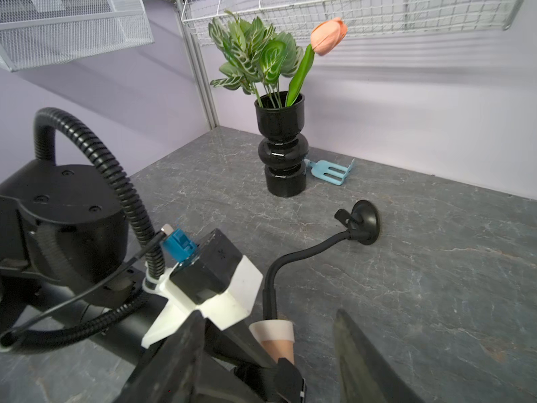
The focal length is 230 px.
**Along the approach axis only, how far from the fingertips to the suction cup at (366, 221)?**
24.0 cm.

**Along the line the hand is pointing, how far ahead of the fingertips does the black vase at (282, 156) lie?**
36.4 cm.

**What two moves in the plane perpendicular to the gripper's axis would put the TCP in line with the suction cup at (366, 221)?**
Right: 15.6 cm, down: 10.4 cm.

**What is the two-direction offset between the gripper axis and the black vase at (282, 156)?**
Right: 2.9 cm, down: 4.4 cm.

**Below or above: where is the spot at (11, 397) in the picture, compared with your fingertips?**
Below.

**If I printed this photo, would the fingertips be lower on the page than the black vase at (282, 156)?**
Yes.

